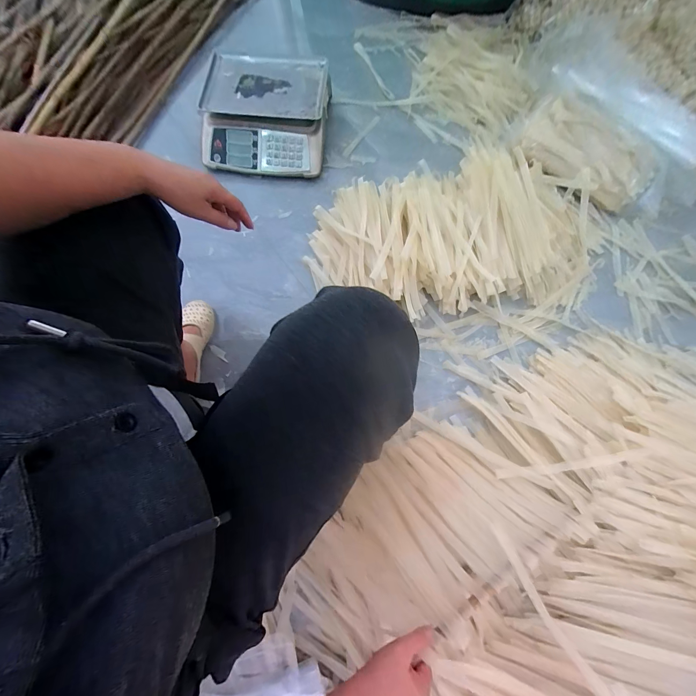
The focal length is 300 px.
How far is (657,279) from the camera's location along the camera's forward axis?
81.7 centimetres

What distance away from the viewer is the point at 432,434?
2.217ft

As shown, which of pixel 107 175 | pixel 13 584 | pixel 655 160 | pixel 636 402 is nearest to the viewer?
pixel 13 584

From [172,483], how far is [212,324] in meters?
0.611

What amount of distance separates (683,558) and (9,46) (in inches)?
81.85

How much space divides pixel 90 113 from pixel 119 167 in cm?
100.0

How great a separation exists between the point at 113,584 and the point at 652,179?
4.156ft

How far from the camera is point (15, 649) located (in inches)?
4.33

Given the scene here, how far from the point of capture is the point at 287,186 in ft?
2.877

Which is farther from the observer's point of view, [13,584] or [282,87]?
[282,87]

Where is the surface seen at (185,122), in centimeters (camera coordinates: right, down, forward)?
(-52.0, -72.1, 96.6)

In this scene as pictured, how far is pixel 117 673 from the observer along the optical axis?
0.131 m

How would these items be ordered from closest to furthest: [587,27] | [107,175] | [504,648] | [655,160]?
[107,175] → [504,648] → [655,160] → [587,27]

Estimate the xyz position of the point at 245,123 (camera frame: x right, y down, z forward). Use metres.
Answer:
(-0.284, -0.620, 0.834)

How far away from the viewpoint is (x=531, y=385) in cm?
71.5

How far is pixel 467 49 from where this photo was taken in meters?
0.941

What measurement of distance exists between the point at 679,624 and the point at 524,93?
4.194 feet

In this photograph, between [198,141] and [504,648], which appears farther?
[198,141]

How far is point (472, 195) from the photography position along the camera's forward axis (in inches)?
30.66

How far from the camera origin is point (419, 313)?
0.714 metres

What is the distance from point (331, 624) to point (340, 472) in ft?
1.745

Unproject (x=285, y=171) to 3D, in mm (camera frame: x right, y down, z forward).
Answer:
(-180, -508, 872)

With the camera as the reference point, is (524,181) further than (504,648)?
Yes
